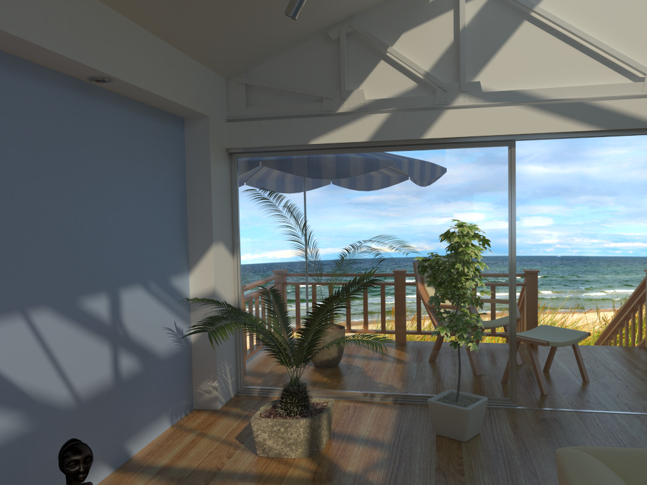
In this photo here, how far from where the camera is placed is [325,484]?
3031 millimetres

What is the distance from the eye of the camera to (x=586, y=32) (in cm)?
394

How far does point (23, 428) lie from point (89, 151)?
1.43 m

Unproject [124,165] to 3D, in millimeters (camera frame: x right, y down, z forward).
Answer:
(-1200, -467, 3384)

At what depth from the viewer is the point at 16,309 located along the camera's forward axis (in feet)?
8.24

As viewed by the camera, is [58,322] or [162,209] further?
[162,209]

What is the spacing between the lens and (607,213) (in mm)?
9940

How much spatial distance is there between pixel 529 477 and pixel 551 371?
223cm

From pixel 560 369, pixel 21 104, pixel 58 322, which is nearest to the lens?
pixel 21 104

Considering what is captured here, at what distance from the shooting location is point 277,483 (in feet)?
10.0

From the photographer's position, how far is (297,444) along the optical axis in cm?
334

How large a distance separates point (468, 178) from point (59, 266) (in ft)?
9.29

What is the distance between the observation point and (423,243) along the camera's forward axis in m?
4.27

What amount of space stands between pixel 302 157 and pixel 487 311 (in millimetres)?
1844

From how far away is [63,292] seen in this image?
111 inches

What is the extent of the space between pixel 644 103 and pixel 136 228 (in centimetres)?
347

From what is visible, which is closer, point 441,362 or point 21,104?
point 21,104

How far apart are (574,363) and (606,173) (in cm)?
580

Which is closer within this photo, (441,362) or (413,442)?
(413,442)

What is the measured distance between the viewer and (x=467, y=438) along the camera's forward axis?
355 centimetres

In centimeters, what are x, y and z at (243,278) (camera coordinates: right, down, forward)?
(-65, 30, 459)

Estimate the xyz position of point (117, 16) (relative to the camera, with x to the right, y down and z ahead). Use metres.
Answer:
(-1.09, -1.20, 2.97)

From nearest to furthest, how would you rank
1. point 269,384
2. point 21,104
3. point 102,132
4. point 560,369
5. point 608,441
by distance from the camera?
point 21,104
point 102,132
point 608,441
point 269,384
point 560,369
